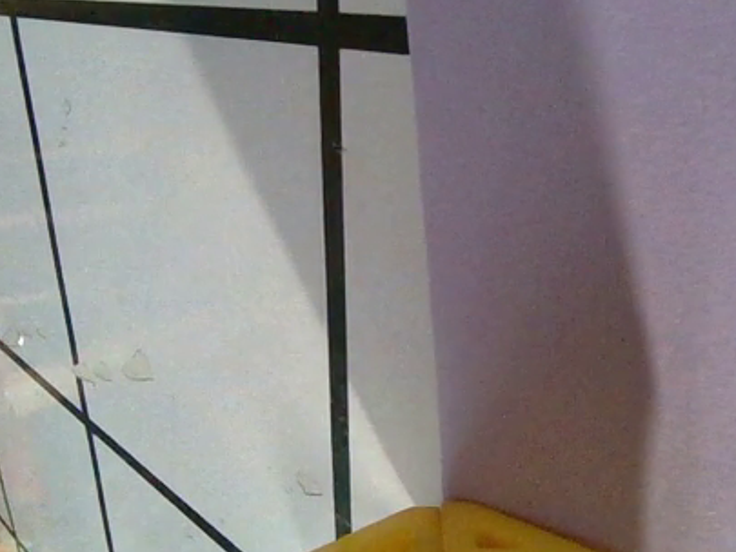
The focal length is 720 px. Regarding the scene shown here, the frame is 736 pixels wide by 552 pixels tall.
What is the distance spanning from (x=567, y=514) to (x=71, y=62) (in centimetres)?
11.9

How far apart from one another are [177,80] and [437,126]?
53 millimetres

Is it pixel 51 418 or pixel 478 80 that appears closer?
pixel 478 80

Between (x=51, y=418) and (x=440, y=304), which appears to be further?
(x=51, y=418)

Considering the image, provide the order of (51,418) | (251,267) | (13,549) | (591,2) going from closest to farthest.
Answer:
1. (591,2)
2. (251,267)
3. (51,418)
4. (13,549)

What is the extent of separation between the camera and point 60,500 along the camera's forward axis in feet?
0.752

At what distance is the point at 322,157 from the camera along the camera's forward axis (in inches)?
3.64

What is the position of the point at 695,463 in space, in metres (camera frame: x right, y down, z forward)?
(0.031, 0.018, 0.064)

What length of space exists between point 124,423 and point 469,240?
0.395 feet

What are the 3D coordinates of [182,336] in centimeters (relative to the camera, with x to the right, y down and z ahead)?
(-3.4, 1.1, 13.6)

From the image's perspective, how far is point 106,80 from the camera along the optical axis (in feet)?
0.428

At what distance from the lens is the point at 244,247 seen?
0.112 m

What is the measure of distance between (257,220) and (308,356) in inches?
0.84

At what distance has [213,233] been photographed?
0.385 feet

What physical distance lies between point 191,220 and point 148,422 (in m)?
0.059

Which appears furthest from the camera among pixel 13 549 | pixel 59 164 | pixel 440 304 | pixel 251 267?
pixel 13 549

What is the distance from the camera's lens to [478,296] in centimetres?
7.9

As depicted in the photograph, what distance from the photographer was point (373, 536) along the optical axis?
0.081 m

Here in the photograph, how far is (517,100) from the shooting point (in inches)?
2.70

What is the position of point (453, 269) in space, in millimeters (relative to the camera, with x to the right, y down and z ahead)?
(10, -1, 81)

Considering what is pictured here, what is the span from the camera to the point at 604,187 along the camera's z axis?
0.210 ft

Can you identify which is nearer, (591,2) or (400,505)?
(591,2)

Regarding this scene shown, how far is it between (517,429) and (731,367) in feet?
0.089
